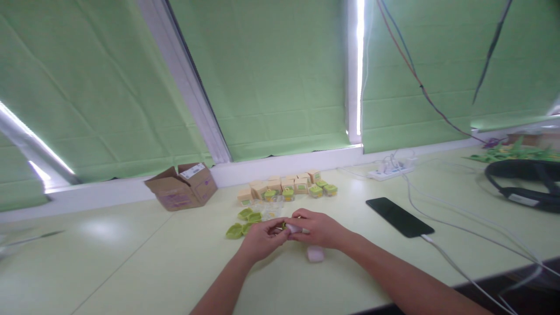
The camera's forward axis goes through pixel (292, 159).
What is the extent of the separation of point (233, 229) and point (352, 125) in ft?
2.76

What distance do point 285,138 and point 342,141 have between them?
0.34 metres

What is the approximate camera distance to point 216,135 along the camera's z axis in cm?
72.6

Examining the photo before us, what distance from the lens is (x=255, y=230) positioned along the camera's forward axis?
292mm

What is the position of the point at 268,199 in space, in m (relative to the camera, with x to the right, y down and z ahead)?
(-0.096, 0.211, 0.572)

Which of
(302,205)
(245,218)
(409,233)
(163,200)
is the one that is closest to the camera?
(409,233)

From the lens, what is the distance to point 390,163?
0.64 meters

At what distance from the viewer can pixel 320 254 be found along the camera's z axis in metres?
0.30

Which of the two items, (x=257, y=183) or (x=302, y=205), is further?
(x=257, y=183)

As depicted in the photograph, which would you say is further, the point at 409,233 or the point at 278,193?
the point at 278,193

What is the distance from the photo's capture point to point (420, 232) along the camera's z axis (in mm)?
347

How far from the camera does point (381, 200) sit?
18.75 inches

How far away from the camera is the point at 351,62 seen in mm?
680

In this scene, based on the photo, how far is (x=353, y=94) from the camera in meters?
0.75

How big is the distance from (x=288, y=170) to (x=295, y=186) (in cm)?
24.1

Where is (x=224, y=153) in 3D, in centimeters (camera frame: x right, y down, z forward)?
(-36.4, -4.6, 76.8)

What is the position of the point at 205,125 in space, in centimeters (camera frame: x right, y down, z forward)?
(-42.5, -22.2, 70.0)

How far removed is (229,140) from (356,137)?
721 millimetres

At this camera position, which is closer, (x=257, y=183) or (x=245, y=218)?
(x=245, y=218)

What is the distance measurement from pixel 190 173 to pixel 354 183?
2.324 feet

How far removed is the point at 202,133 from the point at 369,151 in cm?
90.2

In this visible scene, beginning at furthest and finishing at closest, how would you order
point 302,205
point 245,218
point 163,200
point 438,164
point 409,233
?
point 438,164, point 163,200, point 302,205, point 245,218, point 409,233

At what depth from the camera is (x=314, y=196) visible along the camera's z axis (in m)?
0.55
